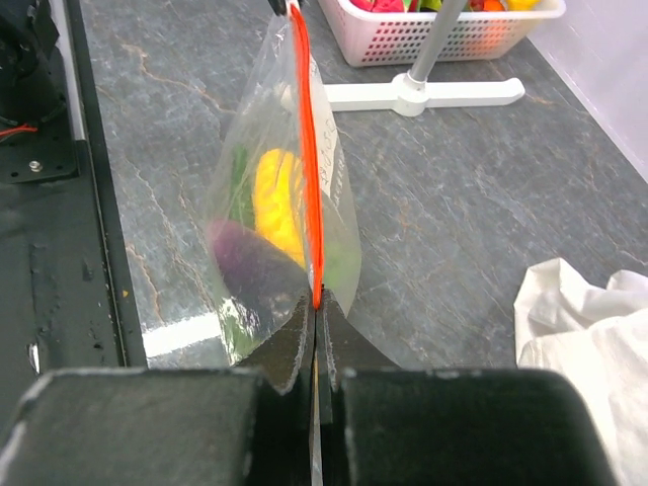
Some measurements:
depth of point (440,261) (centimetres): 44.9
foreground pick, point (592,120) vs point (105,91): point (105,91)
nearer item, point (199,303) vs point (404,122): point (199,303)
